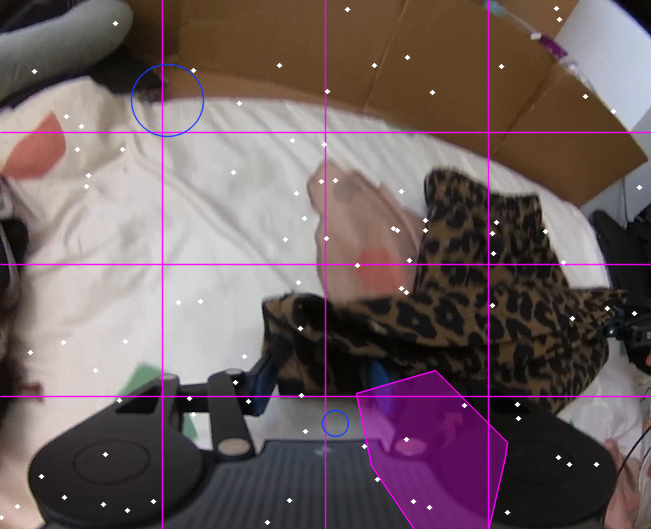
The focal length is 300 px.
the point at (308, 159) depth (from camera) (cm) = 27.1
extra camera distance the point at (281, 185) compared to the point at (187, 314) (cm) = 6.9
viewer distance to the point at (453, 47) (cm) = 28.2
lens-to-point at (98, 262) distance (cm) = 17.1
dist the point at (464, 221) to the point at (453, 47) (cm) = 30.3
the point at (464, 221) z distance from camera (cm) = 19.9
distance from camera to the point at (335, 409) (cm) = 17.1
